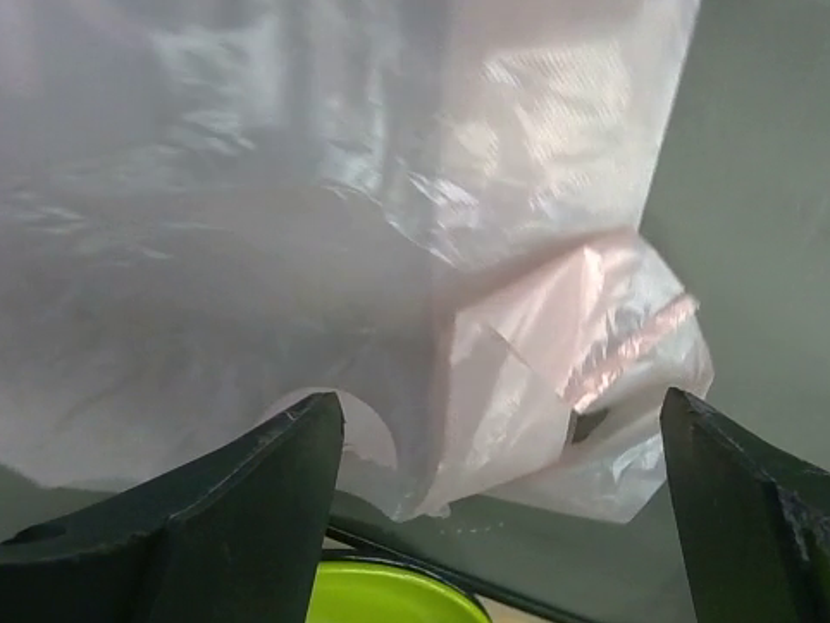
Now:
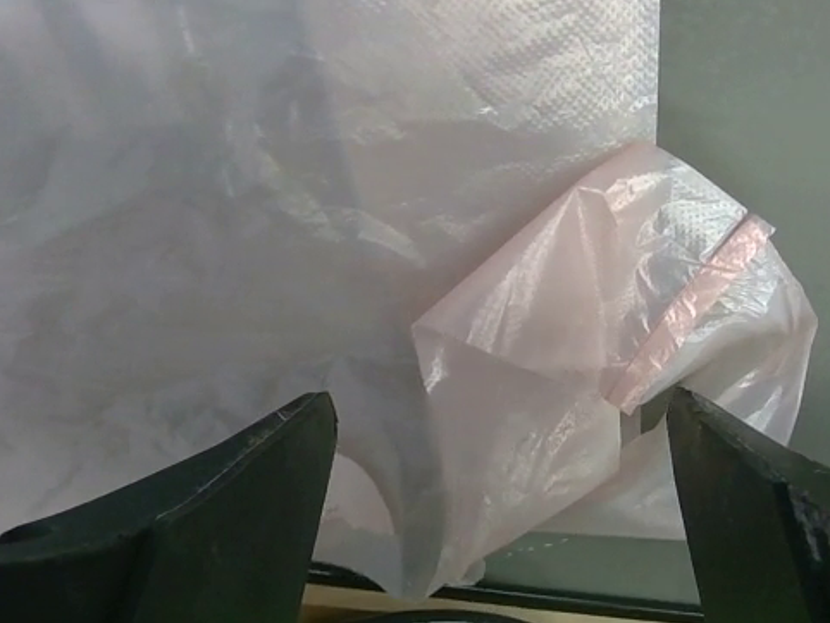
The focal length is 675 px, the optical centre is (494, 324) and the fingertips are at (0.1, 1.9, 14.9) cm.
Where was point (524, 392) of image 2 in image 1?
[516, 381]
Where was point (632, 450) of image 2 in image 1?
[569, 445]
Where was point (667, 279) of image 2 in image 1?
[625, 324]
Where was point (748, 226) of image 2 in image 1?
[683, 300]
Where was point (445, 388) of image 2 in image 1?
[463, 366]
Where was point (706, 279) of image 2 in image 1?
[650, 330]
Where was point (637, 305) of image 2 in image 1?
[602, 337]
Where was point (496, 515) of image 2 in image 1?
[472, 470]
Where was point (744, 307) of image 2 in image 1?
[669, 355]
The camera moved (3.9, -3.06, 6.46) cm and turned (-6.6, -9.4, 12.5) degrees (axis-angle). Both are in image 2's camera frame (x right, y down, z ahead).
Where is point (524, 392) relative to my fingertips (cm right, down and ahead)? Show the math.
In image 1: (516, 381)
Lens distortion: small
Corrected for the turn = (516, 381) rotated by (6.6, 9.4, -12.5) degrees = (631, 285)
Shift in x = 631 − 524 = 107 px
Pixels from centre = 631 − 494 = 137 px
Depth = (focal length × move right − pixels from centre × move ahead) ÷ shift = (675 × 3.9 − 137 × 6.46) ÷ 107 = (2632.5 − 885.02) ÷ 107 = 1747.48 ÷ 107 = 16.3 cm
Right of the camera = (x − centre x) × depth ÷ focal length = (524 − 494) × 16.3 ÷ 675 = 0.7 cm
Down from the camera = (y − centre y) × depth ÷ focal length = (392 − 324) × 16.3 ÷ 675 = 1.6 cm
From the fingertips = (right, down, depth) − fingertips = (0.7, 1.6, 16.3) − (0.1, 1.9, 14.9) = (0.6, -0.3, 1.4) cm
Would the fingertips close on that exact spot? maybe
